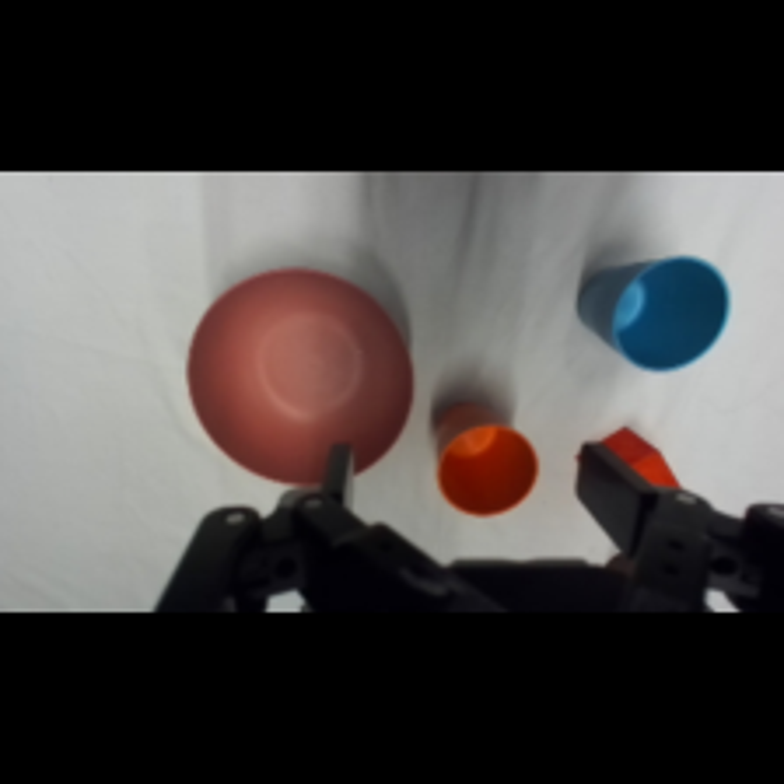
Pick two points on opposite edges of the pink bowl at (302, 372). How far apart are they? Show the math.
True size: about 17.0 cm
Edges: (190, 378), (411, 378)
Apparent size = 411 - 190 = 221 px
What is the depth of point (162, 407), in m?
0.392
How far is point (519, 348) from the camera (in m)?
0.379
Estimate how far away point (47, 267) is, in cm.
35.3
